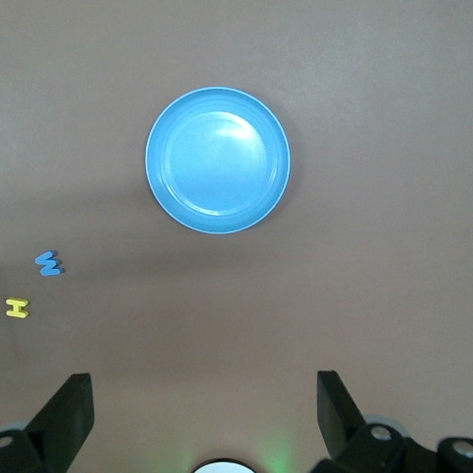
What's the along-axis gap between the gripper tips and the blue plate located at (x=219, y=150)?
0.386 metres more.
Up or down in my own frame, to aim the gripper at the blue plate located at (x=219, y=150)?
You'd move up.
